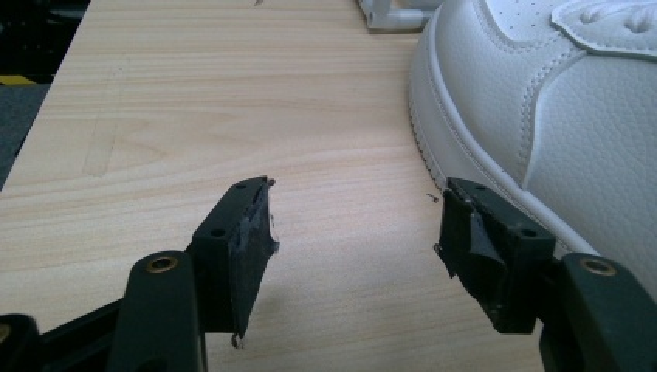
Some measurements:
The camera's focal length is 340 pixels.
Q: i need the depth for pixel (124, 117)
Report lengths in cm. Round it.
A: 16
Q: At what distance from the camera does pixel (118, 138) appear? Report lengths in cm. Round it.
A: 15
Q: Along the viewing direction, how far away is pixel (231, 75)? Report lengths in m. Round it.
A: 0.19
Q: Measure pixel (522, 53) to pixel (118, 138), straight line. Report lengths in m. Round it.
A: 0.17
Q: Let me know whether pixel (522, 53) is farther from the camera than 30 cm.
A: No
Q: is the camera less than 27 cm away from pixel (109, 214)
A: Yes
